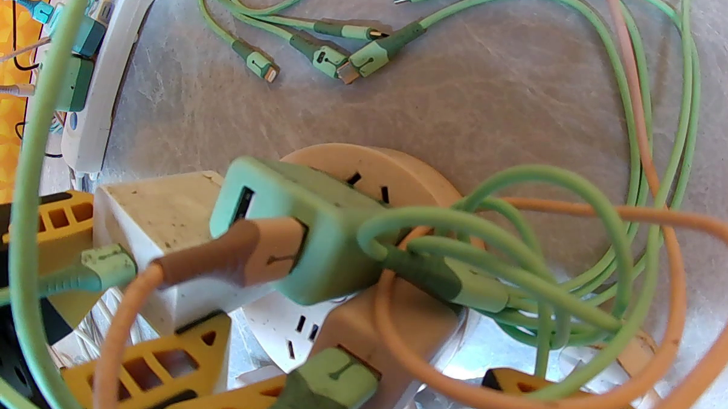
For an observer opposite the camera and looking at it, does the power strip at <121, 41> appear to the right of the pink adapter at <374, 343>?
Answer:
Yes
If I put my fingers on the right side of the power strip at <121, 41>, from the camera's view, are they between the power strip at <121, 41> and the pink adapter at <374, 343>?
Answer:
Yes
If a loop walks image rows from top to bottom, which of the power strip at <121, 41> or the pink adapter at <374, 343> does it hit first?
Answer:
The power strip
